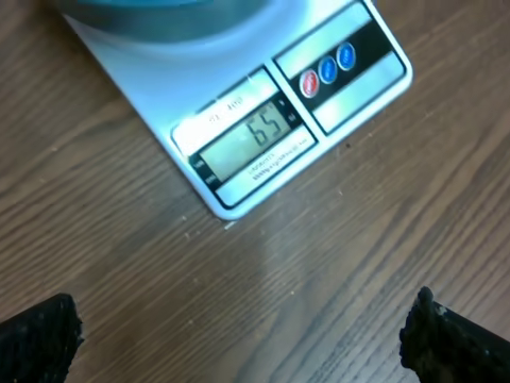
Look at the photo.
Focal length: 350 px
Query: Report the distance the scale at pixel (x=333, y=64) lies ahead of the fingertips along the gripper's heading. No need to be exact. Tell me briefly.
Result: 0.15m forward.
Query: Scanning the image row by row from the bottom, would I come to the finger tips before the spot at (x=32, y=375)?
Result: No.
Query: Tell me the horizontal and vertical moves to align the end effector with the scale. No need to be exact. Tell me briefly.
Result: About 0.05m right and 0.05m up.
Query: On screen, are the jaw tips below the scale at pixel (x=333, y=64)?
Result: Yes.
